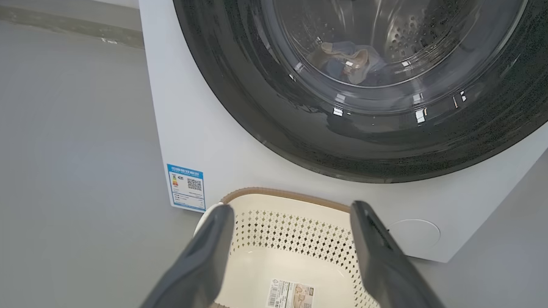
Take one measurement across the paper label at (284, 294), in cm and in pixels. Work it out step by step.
Real span ≈ 7.5 cm
Opposite edges: (269, 292), (313, 300)
Span in the image = √((313 − 269)² + (300 − 292)²) = 45 px
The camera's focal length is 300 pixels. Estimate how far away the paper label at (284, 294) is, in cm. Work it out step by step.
Distance = focal length × real span / span in the image = 300 × 7.5 / 45 = 50.0 cm
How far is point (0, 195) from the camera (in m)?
0.540
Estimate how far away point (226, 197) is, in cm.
47.1
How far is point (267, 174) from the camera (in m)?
0.499
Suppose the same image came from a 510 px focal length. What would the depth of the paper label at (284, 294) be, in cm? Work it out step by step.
Distance = focal length × real span / span in the image = 510 × 7.5 / 45 = 85.0 cm
